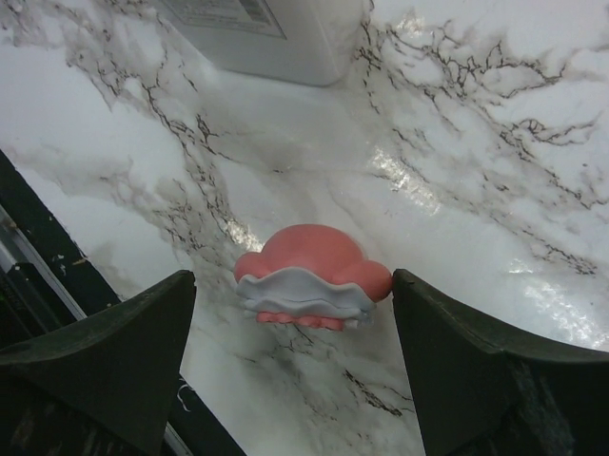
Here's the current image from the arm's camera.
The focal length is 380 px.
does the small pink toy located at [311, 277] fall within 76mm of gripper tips Yes.
